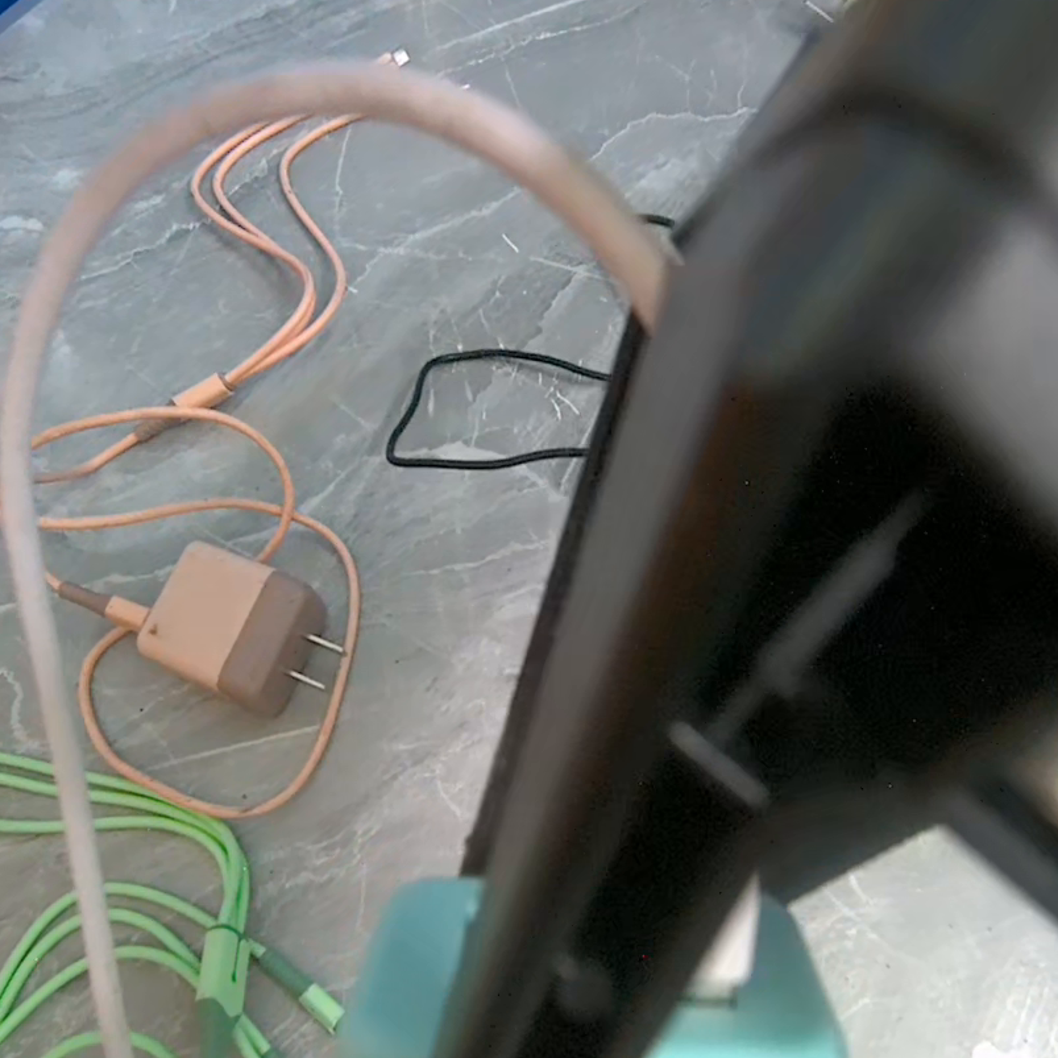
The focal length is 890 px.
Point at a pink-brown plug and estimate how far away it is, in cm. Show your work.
Position in the image: (229, 627)
Edges: (170, 671), (226, 549)
Apparent size = √((226 − 170)² + (671 − 549)²) = 134 px
Real size ≈ 4.1 cm
Distance from the camera = focal length × real size ÷ apparent size = 890 × 4.1 ÷ 134 = 27.2 cm
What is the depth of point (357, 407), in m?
0.353
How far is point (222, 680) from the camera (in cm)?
28.0
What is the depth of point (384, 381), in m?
0.359
